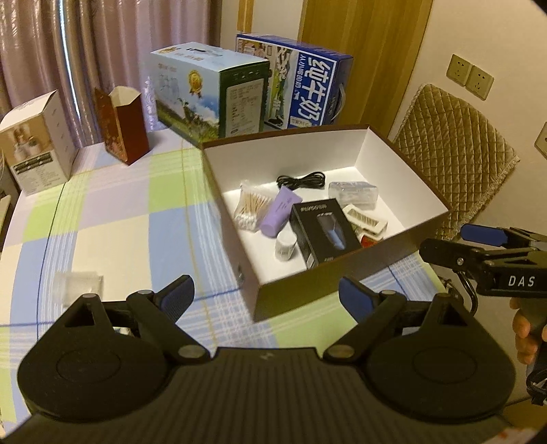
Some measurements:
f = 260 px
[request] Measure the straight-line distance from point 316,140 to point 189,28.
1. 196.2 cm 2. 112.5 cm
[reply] 2
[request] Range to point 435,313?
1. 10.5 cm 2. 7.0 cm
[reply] 2
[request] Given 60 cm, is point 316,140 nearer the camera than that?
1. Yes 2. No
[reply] 1
